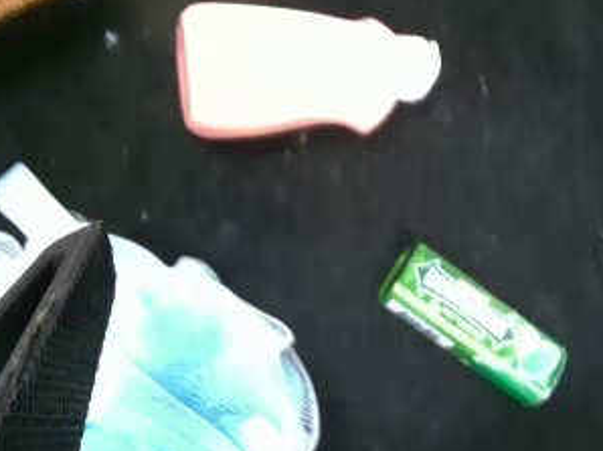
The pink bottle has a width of 4.7 cm.
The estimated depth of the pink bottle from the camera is 26.2 cm.
